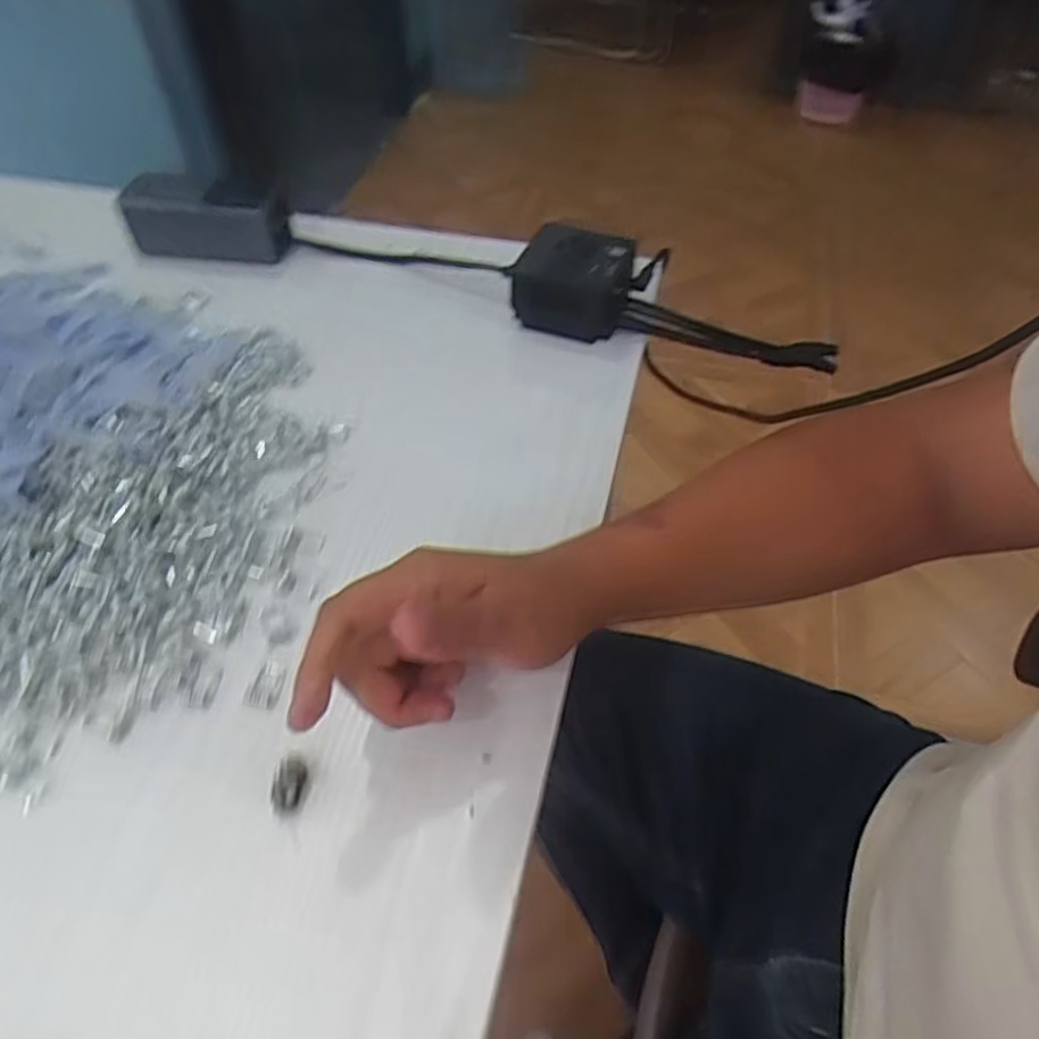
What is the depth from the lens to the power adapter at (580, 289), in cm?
57.7
